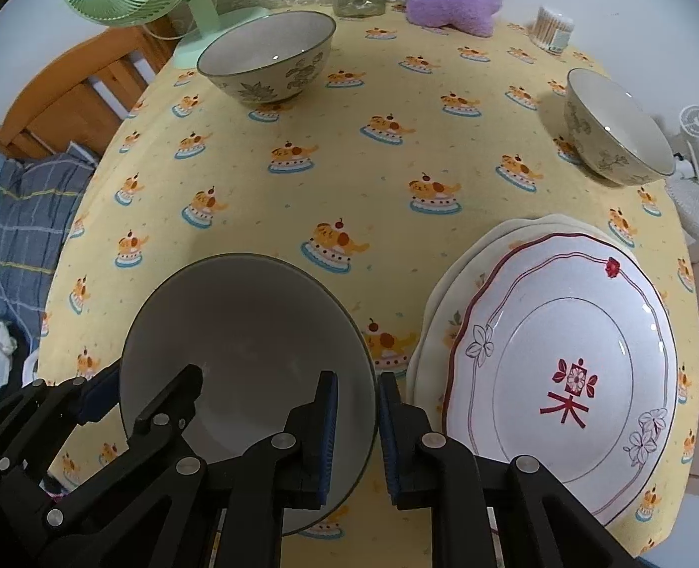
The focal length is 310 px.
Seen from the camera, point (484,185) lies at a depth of 21.0cm.
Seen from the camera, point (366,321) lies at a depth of 18.8cm.
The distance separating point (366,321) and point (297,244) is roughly 7.1cm.
